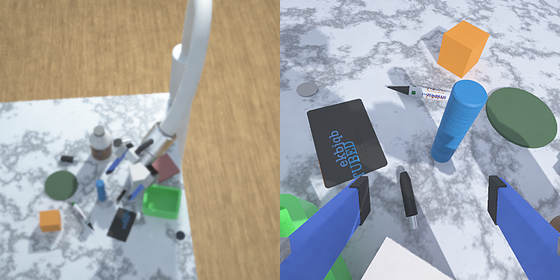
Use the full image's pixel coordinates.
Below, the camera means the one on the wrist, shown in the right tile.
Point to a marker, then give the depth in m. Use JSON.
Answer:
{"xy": [423, 93], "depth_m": 0.202}

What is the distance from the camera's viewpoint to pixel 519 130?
0.652ft

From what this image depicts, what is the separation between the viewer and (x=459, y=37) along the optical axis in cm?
21.1

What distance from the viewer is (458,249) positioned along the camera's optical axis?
138 mm

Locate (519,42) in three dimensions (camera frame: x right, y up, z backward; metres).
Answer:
(0.175, 0.170, -0.300)

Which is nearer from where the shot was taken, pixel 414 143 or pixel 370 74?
pixel 414 143

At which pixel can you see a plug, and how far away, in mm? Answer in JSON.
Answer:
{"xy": [408, 199], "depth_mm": 144}

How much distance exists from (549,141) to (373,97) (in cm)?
20.8

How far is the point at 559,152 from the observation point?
0.194 meters

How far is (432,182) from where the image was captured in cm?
16.3

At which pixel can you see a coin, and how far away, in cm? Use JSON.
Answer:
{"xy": [306, 89], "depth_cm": 19.8}

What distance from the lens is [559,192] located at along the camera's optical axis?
170 millimetres

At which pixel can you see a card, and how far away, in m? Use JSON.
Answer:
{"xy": [345, 142], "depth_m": 0.173}

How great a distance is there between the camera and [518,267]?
13.6 centimetres

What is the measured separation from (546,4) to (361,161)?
53.8 centimetres

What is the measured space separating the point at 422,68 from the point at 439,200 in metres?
0.172

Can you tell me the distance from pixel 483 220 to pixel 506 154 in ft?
0.247

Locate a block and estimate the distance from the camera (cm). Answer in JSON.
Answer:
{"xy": [462, 48], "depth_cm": 20.7}

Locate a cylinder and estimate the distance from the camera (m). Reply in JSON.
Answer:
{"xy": [458, 118], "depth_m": 0.111}

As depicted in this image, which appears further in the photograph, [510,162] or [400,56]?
[400,56]

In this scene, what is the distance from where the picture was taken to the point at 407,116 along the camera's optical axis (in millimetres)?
197

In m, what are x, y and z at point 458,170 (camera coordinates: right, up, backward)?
(0.038, -0.030, -0.171)
